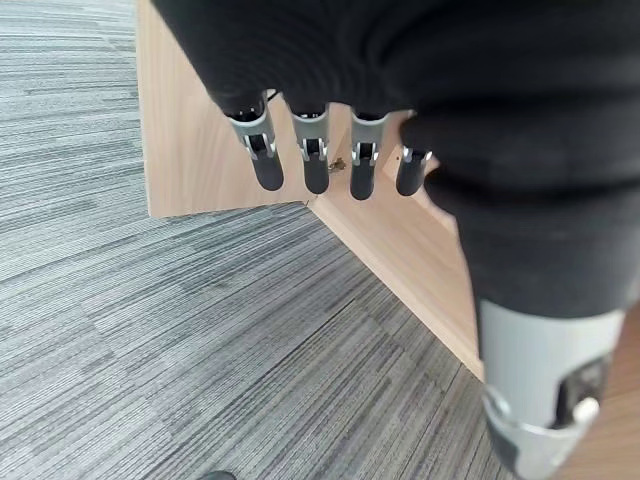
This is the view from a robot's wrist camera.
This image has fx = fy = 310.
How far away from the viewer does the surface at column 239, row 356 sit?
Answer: 19.2 in
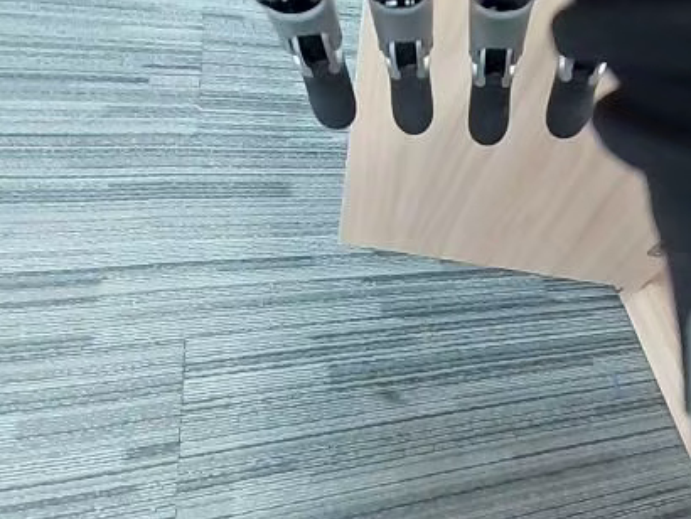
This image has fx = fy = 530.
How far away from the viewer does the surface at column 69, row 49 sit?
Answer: 29.3 in
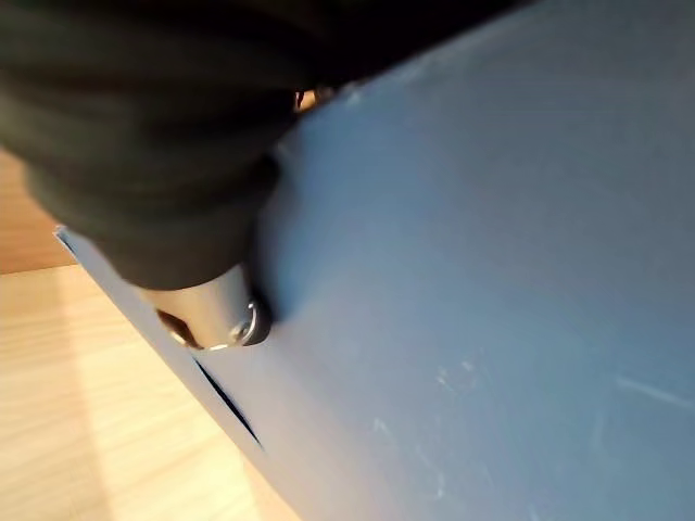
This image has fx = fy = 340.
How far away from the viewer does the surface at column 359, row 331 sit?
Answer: 3.2 in
